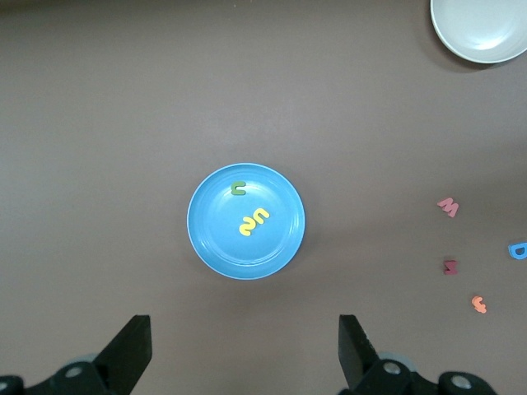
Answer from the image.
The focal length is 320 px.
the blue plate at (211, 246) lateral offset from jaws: Left 8.5 centimeters
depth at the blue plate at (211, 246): 55.0 centimeters
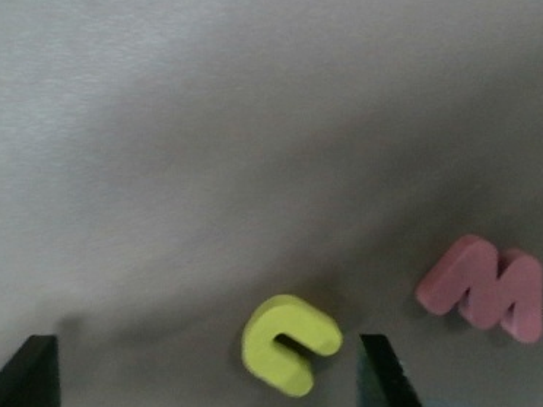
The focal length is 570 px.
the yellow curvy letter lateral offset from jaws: Right 1.6 centimeters
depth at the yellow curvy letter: 15.8 centimeters
